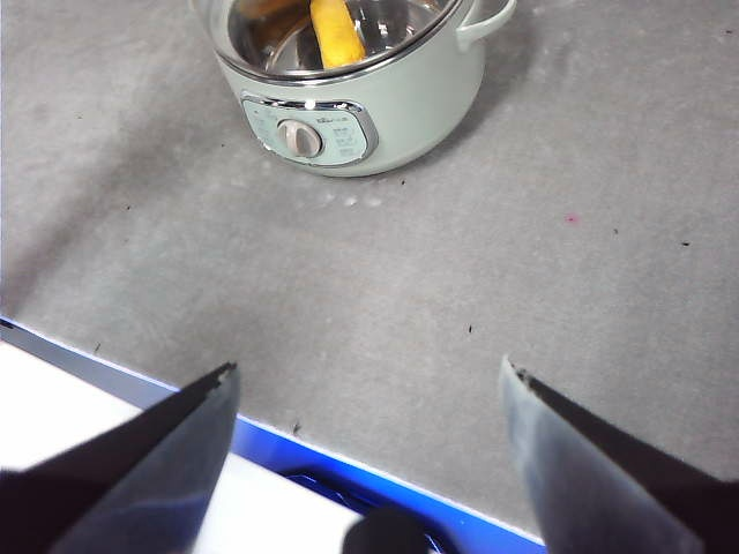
> Scanning the photo from top to bottom, which of the lid or the knob would you reach first?
The lid.
> If you slide a card upward over the picture from the bottom, which of the yellow corn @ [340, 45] or the knob disappears later?
The yellow corn.
